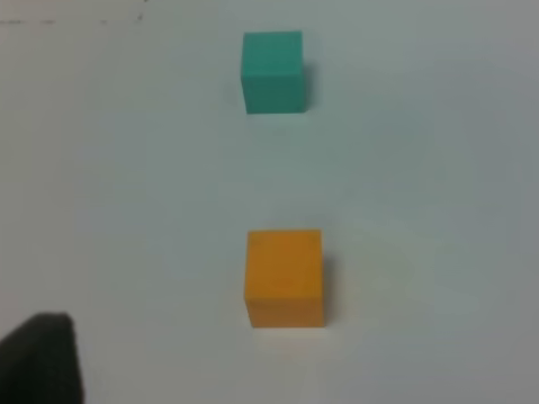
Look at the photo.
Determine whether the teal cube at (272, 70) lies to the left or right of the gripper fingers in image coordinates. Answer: Left
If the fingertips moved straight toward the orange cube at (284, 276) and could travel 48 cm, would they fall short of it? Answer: No
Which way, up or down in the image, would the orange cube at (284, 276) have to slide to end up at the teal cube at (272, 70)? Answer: Up
